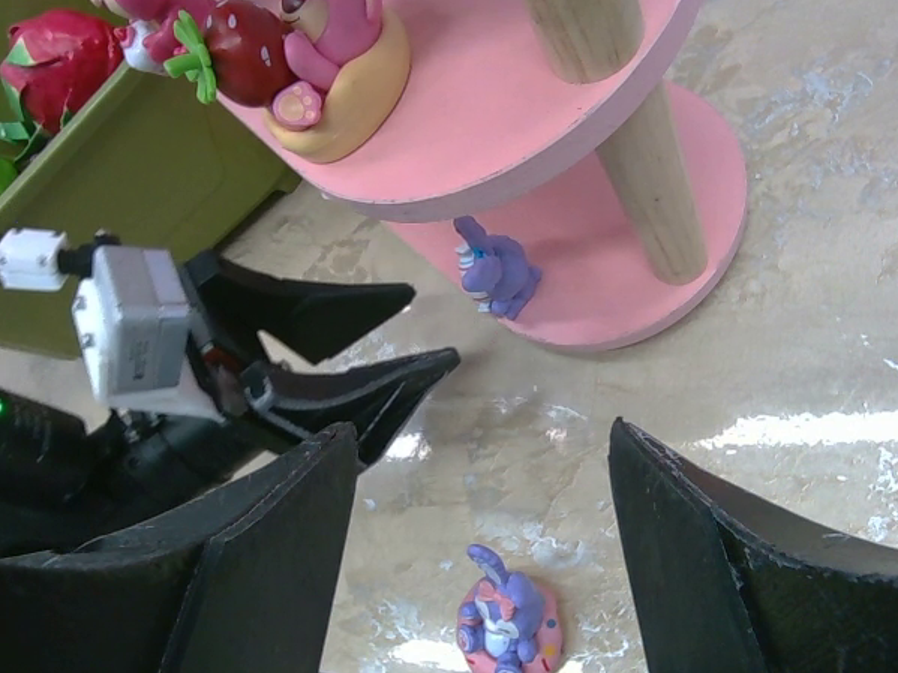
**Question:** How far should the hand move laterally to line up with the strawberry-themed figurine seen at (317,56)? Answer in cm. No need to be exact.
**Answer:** left: 5 cm

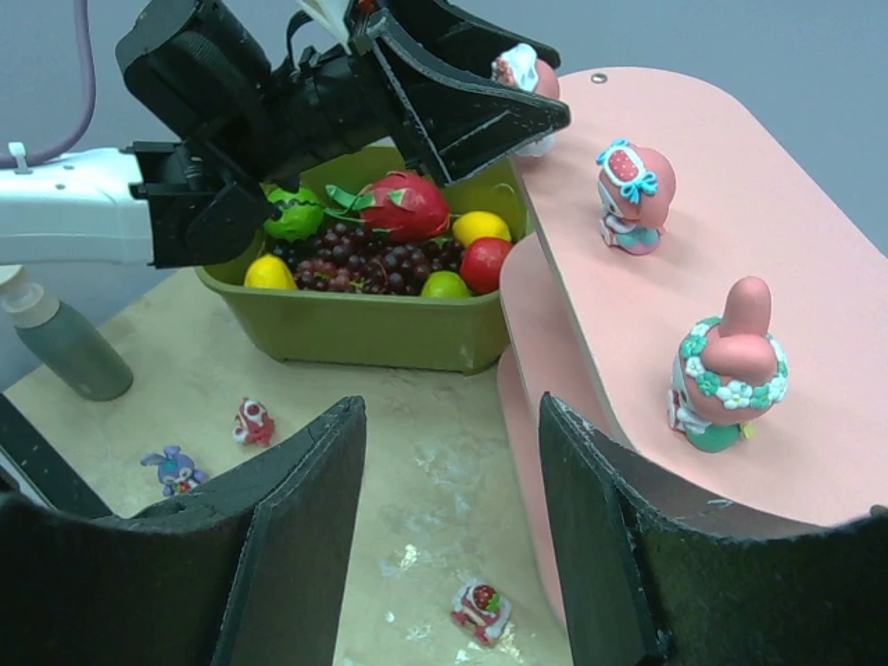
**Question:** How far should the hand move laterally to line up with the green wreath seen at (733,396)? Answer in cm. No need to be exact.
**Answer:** right: 11 cm

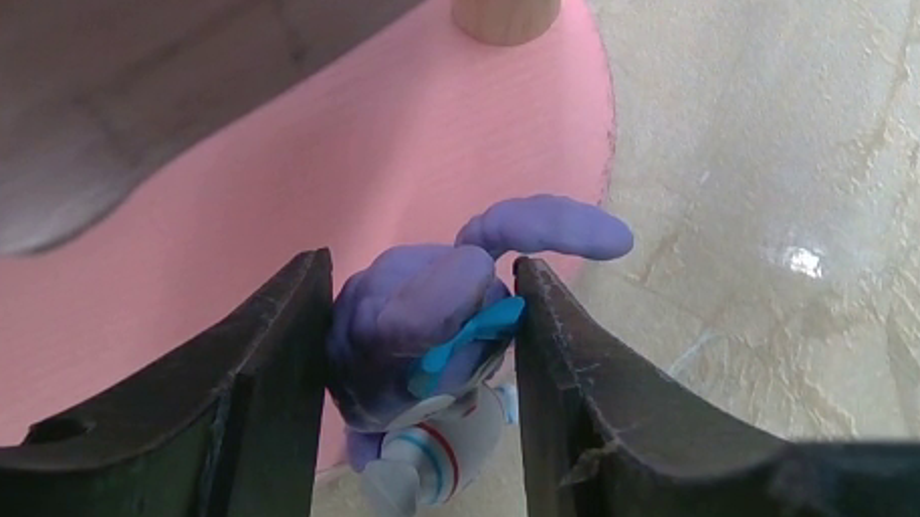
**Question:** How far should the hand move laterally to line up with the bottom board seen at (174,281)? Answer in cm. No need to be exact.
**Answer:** left: 6 cm

